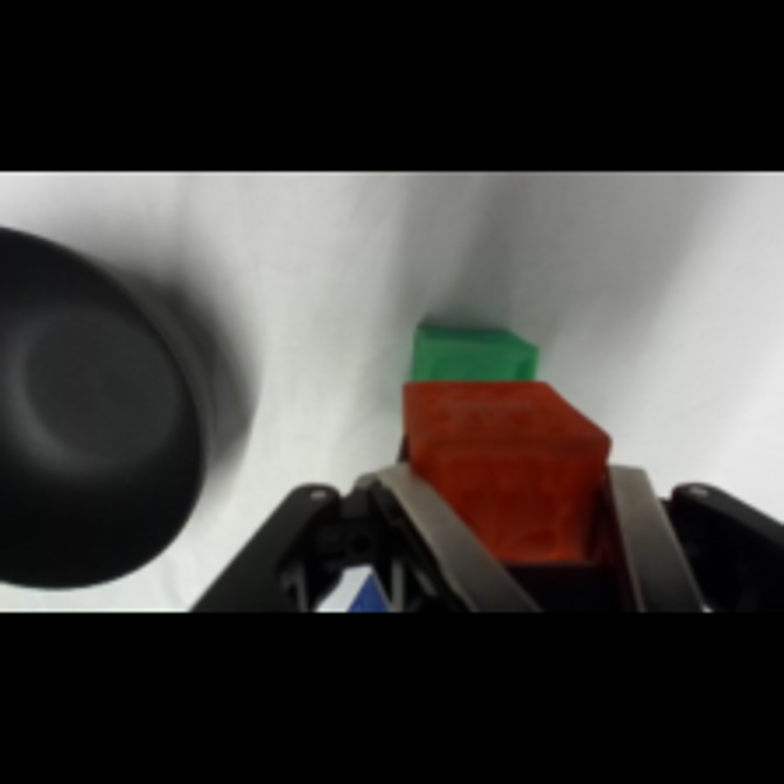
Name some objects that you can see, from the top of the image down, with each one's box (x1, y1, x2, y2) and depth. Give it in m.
black bowl: [0, 231, 206, 588], 0.261 m
green block: [413, 329, 539, 382], 0.198 m

